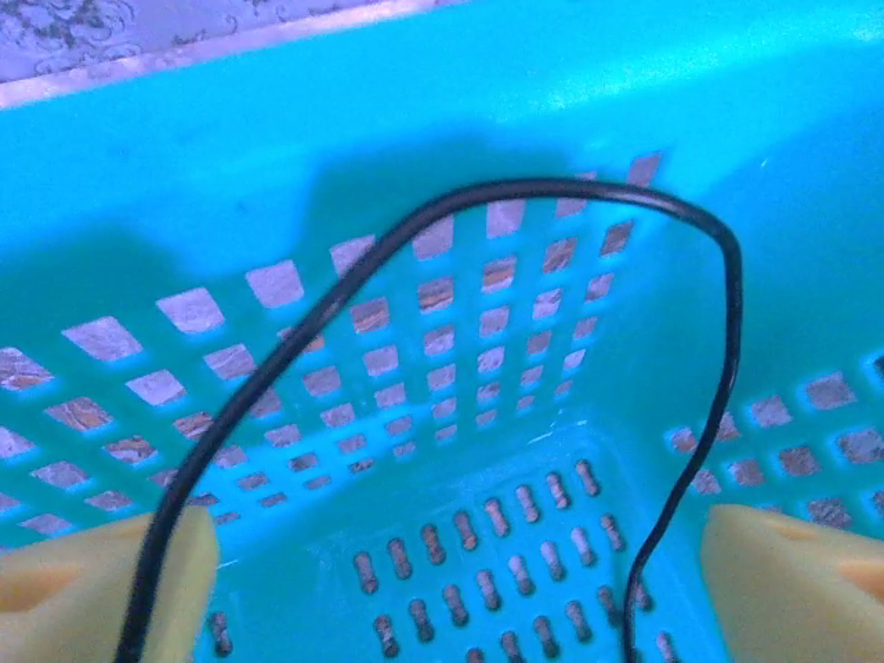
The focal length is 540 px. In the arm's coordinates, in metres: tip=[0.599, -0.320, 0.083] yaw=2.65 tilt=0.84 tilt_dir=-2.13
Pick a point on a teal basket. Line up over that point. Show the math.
Teal basket: at (444, 489)
Going straight down, the gripper lands at: (441, 542)
Gap right in the picture ≈ 0.000 m
Gap up in the picture ≈ 0.013 m
Picture right, in the arm's axes = (cos(yaw), sin(yaw)) = (cos(2.65), sin(2.65)) = (-0.882, 0.472)
Picture up, in the arm's axes = (-sin(yaw), cos(yaw)) = (-0.472, -0.882)
Move = gap right × picture right + gap up × picture up = 0.000 × (-0.882, 0.472) + 0.013 × (-0.472, -0.882) = (-0.006, -0.011) m
New position = tip + move = (0.599, -0.320) + (-0.006, -0.011) = (0.593, -0.331) m
Length of the move = √((-0.006)² + (-0.011)²) = 0.013 m
Already lined up (within 0.02 m)? 0.013 < 0.02, so yes
